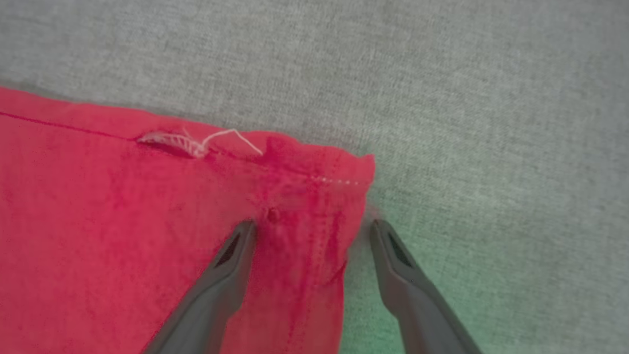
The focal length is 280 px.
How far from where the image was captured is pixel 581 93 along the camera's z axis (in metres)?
0.135

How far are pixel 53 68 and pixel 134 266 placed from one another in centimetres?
9.3

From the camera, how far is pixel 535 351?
0.116 meters

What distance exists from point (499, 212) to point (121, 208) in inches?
6.10

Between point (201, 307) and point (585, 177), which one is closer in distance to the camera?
point (201, 307)

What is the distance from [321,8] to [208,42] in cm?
5.2

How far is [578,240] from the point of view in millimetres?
122

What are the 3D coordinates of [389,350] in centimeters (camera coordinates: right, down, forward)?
(3.0, 6.8, 11.1)

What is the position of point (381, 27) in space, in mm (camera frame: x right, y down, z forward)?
(30, -67, 127)

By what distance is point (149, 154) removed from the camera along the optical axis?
107 millimetres

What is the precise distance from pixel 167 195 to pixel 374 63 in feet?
0.335

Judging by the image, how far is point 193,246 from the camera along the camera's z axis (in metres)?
0.107

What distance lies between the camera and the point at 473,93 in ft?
0.415

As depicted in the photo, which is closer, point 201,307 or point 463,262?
point 201,307

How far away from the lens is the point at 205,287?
73mm

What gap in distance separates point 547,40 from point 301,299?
16.6 cm

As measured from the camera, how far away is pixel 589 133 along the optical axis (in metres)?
0.131

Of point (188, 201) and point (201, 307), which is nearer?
point (201, 307)

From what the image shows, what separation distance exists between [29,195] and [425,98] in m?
0.170

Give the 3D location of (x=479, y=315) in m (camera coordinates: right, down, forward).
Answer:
(0.068, 0.057, 0.115)

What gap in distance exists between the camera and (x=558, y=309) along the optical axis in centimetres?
11.8
